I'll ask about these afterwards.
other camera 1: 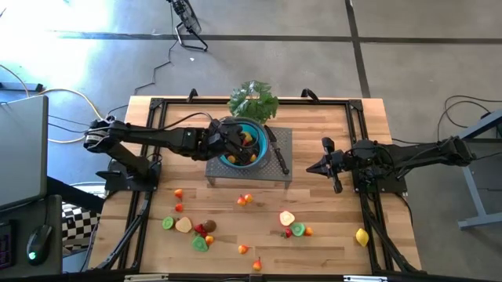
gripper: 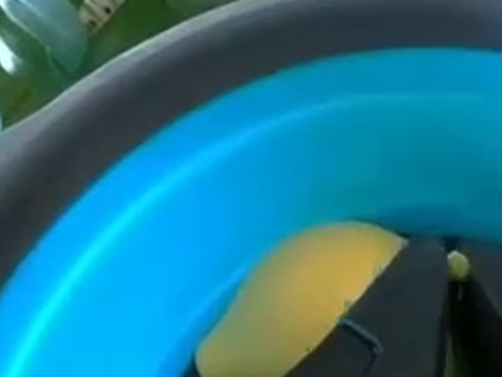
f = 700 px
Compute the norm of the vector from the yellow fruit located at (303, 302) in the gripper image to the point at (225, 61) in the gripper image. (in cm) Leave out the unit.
5.6

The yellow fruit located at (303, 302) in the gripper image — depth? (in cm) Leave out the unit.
16.0

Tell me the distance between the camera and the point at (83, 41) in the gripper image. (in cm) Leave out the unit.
17.9

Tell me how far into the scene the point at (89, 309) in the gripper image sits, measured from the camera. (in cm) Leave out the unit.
15.9

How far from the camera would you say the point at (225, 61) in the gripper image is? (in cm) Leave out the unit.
15.4

